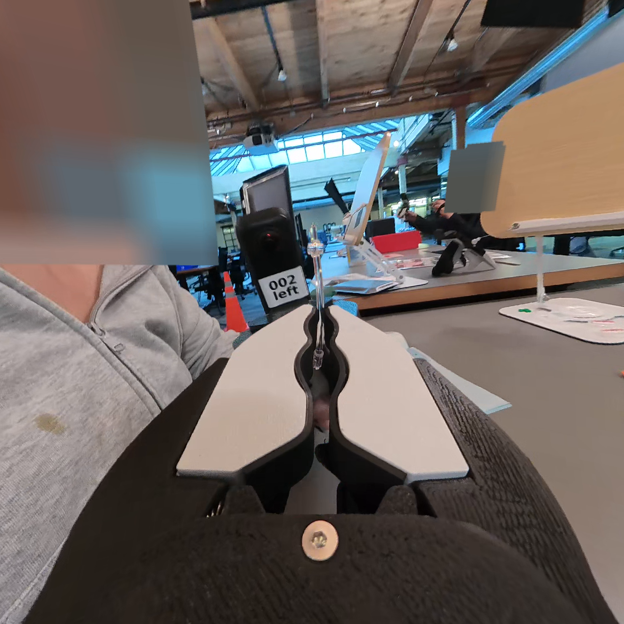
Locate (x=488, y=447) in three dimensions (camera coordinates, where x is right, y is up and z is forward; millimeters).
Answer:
(40, -31, 66)

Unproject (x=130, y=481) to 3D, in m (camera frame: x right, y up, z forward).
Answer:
(-0.037, -0.035, 0.062)

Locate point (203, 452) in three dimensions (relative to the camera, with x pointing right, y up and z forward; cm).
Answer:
(-2.4, -3.2, 6.7)

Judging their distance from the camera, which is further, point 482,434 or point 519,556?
point 482,434

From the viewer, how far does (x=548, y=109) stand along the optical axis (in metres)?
0.520

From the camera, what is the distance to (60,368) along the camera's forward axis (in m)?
0.192

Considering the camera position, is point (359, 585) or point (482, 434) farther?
point (482, 434)

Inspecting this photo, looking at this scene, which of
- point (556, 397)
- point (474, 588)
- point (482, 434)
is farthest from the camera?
point (556, 397)

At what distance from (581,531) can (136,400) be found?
309 millimetres

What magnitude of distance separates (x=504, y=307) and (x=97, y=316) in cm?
69.4

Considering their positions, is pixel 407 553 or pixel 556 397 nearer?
pixel 407 553

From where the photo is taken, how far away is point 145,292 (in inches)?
11.86

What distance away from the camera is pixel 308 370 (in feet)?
0.340

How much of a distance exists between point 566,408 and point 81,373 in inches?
16.40

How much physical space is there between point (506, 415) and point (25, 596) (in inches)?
14.26

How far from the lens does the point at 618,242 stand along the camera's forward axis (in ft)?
14.173

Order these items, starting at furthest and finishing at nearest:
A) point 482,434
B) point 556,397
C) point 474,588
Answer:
1. point 556,397
2. point 482,434
3. point 474,588

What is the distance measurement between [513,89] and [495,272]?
5.901m

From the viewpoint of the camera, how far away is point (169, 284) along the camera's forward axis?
350 mm

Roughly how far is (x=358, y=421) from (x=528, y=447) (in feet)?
0.870

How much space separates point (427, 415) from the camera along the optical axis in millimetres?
74

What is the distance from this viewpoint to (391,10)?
154.63 inches

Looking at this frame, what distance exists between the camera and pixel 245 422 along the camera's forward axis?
0.243 ft
